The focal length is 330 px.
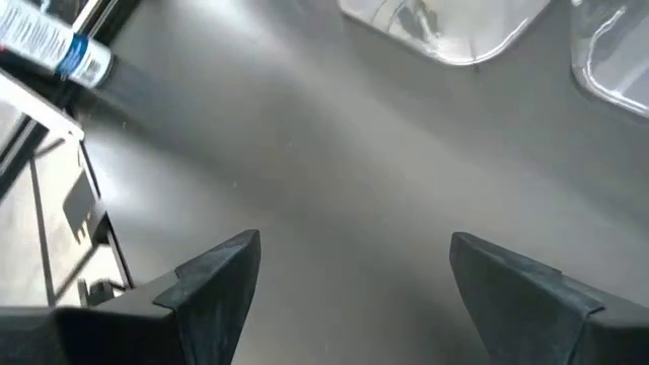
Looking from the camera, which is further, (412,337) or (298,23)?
(298,23)

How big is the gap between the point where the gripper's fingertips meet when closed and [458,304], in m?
0.079

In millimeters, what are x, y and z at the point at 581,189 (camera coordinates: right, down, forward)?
(113, 2, 143)

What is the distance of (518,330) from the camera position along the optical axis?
7.5 cm

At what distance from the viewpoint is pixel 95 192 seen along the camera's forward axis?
1.183 ft

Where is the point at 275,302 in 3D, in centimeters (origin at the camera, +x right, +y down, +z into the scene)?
(-3.1, 7.4, 20.5)

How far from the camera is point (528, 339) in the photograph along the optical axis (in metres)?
0.072

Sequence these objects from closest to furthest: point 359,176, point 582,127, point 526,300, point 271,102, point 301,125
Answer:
point 526,300
point 582,127
point 359,176
point 301,125
point 271,102

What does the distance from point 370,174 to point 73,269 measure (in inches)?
89.90

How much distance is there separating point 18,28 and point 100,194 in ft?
0.653

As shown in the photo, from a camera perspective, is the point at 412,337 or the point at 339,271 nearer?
the point at 412,337

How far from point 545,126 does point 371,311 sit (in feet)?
0.416

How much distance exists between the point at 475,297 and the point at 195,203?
0.234 m

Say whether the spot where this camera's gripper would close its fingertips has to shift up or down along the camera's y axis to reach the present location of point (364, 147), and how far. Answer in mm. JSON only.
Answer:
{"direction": "up", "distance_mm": 41}

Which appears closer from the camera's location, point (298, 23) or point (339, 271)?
point (339, 271)

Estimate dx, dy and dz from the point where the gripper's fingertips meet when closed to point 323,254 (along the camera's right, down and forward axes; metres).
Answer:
(-0.011, 0.024, 0.089)

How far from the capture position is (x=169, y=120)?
32.7 cm

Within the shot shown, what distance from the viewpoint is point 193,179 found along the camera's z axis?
0.922 ft

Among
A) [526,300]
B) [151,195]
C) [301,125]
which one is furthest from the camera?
[151,195]

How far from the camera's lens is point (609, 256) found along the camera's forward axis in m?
0.133

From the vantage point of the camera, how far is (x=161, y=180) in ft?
0.997

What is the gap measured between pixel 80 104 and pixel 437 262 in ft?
1.690

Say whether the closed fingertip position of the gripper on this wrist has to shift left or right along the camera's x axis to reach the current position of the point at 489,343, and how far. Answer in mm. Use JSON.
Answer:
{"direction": "right", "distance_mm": 33}

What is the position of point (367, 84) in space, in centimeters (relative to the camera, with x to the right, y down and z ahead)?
(2.8, -6.6, 21.8)

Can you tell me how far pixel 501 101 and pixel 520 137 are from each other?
0.022 m

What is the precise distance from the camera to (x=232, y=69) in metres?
0.299

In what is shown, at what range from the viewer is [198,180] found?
0.277m
